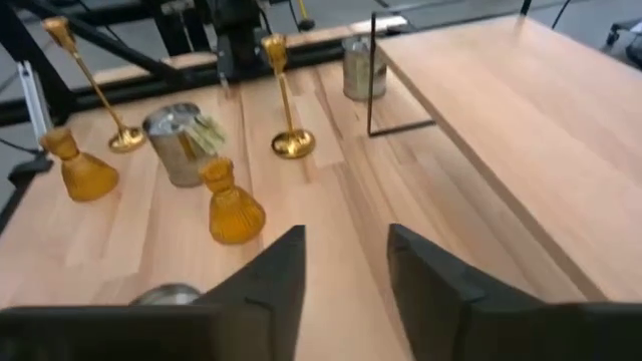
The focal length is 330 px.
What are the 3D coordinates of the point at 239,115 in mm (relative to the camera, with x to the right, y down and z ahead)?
(-140, -118, 573)

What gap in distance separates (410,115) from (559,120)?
276mm

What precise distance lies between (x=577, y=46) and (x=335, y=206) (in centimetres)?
31.3

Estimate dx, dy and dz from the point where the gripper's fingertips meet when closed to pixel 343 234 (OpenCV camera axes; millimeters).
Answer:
(18, 41, 269)

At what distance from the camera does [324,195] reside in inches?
16.68

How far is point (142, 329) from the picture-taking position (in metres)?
0.035

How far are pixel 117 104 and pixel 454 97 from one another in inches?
24.84

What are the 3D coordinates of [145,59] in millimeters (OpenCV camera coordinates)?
(-321, -229, 600)

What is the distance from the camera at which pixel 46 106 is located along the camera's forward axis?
1.869ft

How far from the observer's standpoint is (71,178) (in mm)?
446

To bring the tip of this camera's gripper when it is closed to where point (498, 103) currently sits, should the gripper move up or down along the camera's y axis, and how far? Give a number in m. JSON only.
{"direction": "up", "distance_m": 0.088}

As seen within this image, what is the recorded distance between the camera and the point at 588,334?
36 millimetres

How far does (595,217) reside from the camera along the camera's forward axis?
0.637 ft

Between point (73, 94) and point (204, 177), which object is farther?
point (73, 94)

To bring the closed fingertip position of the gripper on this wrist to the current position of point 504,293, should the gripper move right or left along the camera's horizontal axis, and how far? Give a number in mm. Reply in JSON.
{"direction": "right", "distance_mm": 25}

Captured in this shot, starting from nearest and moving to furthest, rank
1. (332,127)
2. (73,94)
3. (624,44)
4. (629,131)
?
(629,131) < (332,127) < (73,94) < (624,44)

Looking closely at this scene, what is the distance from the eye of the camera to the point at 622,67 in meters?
0.304

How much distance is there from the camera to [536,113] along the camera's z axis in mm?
270

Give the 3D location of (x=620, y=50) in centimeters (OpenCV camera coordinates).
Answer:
(202.8, -88.8, 216.8)

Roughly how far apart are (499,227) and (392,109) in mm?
261

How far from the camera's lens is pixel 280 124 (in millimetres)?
542

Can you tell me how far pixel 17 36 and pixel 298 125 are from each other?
48.7 centimetres

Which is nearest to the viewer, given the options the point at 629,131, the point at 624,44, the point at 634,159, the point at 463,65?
the point at 634,159

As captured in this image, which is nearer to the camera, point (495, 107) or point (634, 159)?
point (634, 159)

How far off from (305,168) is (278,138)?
7.7cm

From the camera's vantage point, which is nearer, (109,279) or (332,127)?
(109,279)

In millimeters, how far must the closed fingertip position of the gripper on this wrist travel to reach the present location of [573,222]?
164
